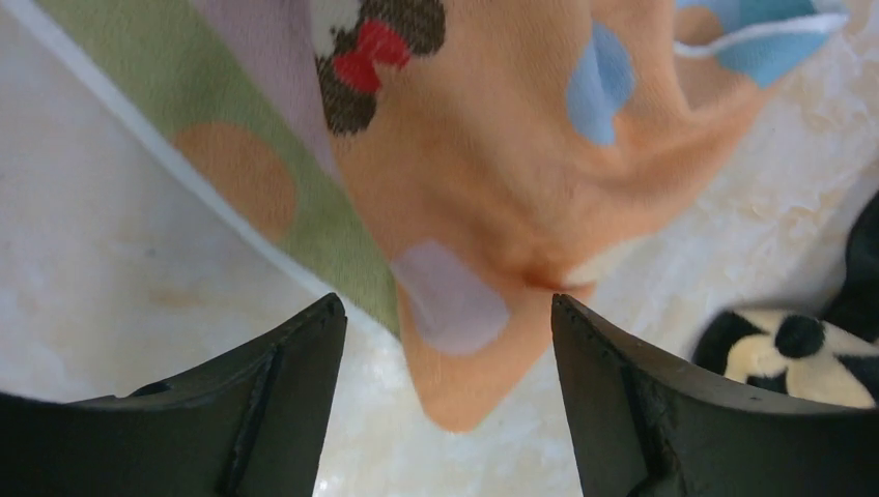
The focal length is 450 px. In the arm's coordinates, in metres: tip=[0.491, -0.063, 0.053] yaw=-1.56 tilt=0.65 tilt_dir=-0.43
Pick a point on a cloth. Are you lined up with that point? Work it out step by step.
Cloth: pixel (456, 145)
Going straight down, the gripper lands at: (446, 306)
Offset right in the picture ≈ 0.005 m
Offset up in the picture ≈ 0.052 m
Picture right, in the arm's axes = (cos(yaw), sin(yaw)) = (cos(-1.56), sin(-1.56)) = (0.011, -1.000)
Picture up, in the arm's axes = (-sin(yaw), cos(yaw)) = (1.000, 0.011)
Move = offset right × picture right + offset up × picture up = 0.005 × (0.011, -1.000) + 0.052 × (1.000, 0.011) = (0.052, -0.004) m
New position = tip + move = (0.491, -0.063) + (0.052, -0.004) = (0.543, -0.067) m
Length of the move = √(0.052² + (-0.004)²) = 0.052 m
Lined up (within 0.02 m)? 0.052 ≥ 0.02, so no
